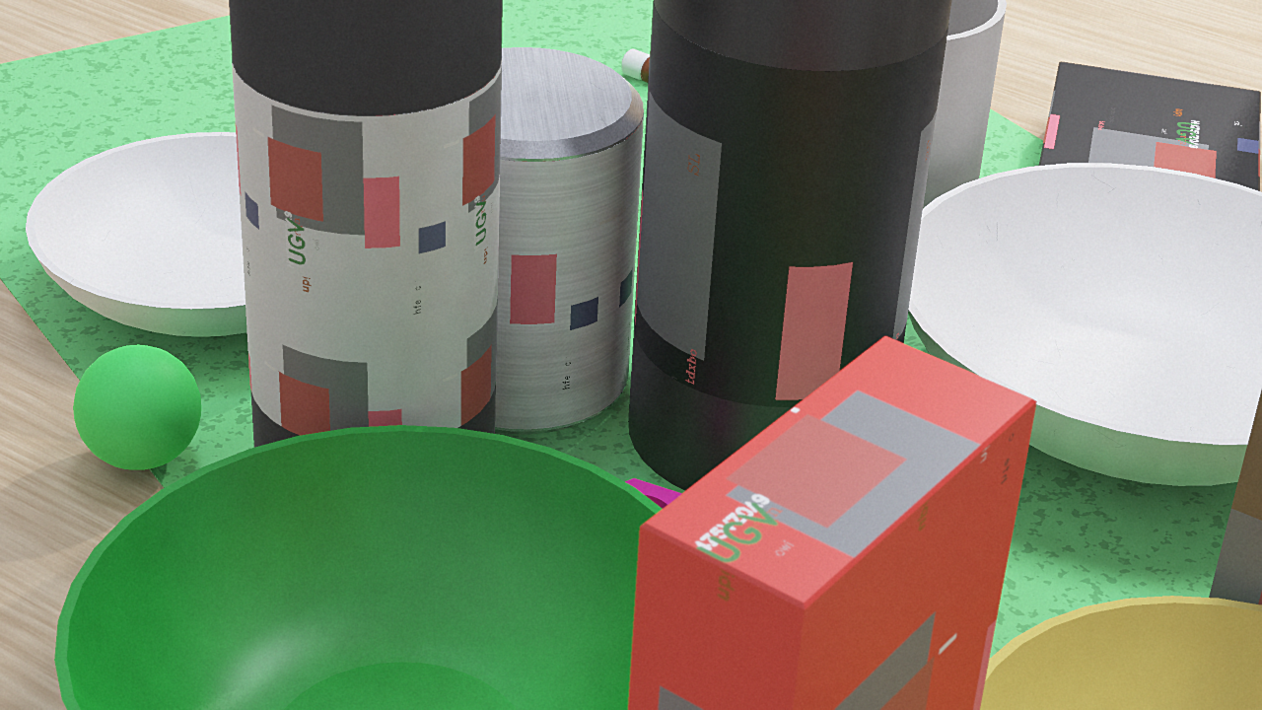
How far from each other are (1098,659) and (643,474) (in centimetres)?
17.0

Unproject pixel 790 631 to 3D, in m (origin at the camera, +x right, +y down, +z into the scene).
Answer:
(0.030, 0.051, 0.402)

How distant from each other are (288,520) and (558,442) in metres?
0.121

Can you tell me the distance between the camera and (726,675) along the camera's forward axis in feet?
1.374

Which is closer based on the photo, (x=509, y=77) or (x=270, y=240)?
(x=270, y=240)

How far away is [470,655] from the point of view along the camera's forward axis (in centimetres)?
62.2

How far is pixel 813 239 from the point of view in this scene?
64.0 centimetres

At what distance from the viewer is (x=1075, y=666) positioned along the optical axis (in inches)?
23.59

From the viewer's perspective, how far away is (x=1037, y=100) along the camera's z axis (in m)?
0.954

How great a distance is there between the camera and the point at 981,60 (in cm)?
77.8

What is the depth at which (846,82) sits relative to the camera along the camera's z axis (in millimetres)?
613

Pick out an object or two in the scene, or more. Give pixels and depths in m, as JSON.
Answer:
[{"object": "ball", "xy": [137, 407], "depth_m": 0.671}]

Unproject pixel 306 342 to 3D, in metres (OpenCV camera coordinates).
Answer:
(-0.094, -0.004, 0.628)

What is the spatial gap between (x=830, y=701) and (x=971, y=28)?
1.468ft

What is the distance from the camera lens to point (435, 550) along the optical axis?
2.084 ft

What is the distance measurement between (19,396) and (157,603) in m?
0.162

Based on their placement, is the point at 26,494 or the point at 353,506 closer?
the point at 353,506
